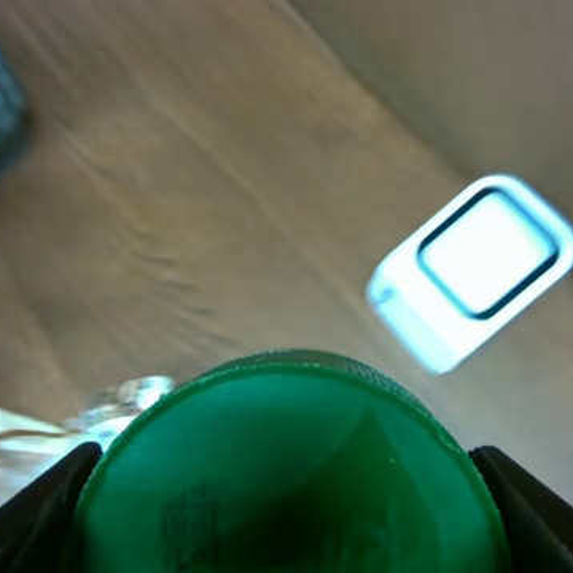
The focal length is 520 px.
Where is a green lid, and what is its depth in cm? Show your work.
Position in the image: (287, 468)
Opposite edges: (100, 462), (468, 461)
Apparent size = √((468 - 100)² + (462 - 461)²) = 368 px
Real size ≈ 5.3 cm
Distance = focal length × real size / apparent size = 520 × 5.3 / 368 = 7.5 cm
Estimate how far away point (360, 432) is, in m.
0.074
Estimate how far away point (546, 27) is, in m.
0.336
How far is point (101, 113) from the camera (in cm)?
51.4
